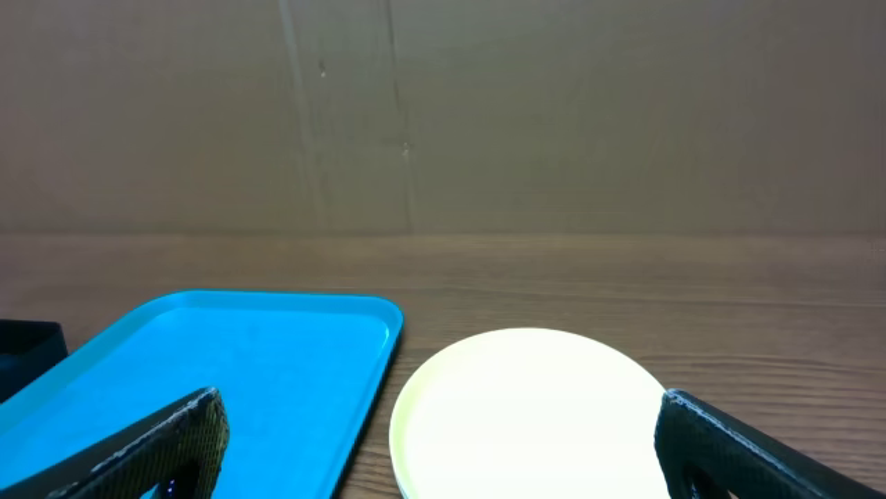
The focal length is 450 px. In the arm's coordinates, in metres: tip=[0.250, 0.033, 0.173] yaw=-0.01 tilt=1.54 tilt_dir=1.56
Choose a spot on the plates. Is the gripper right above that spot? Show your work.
Plates: at (533, 408)
Where the gripper would land: below the picture
Gap right in the picture ≈ 0.054 m
Gap up in the picture ≈ 0.172 m
Picture right, in the arm's axes = (cos(yaw), sin(yaw)) = (cos(-0.01), sin(-0.01)) = (1.000, -0.010)
Picture up, in the arm's axes = (-sin(yaw), cos(yaw)) = (0.010, 1.000)
Move = gap right × picture right + gap up × picture up = 0.054 × (1.000, -0.010) + 0.172 × (0.010, 1.000) = (0.056, 0.171) m
New position = tip + move = (0.250, 0.033) + (0.056, 0.171) = (0.306, 0.204) m
Distance to move = √(0.056² + 0.171²) = 0.180 m
Lined up (within 0.02 m)? 0.180 ≥ 0.02, so no
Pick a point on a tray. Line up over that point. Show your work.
Tray: at (222, 374)
Where the gripper would land: below the picture
Gap right in the picture ≈ -0.207 m
Gap up in the picture ≈ 0.233 m
Picture right, in the arm's axes = (cos(yaw), sin(yaw)) = (cos(-0.01), sin(-0.01)) = (1.000, -0.010)
Picture up, in the arm's axes = (-sin(yaw), cos(yaw)) = (0.010, 1.000)
Move = gap right × picture right + gap up × picture up = -0.207 × (1.000, -0.010) + 0.233 × (0.010, 1.000) = (-0.205, 0.235) m
New position = tip + move = (0.250, 0.033) + (-0.205, 0.235) = (0.045, 0.268) m
Distance to move = √((-0.205)² + 0.235²) = 0.312 m
Lined up before the move (within 0.02 m)? 0.312 ≥ 0.02, so no
